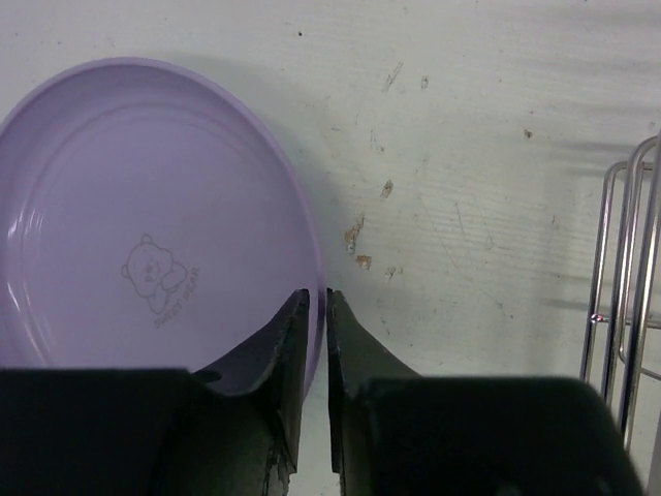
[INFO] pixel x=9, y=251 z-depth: 21.2cm
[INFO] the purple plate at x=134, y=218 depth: 20.2cm
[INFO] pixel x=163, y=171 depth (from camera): 19.5cm
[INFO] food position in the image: Not in this picture
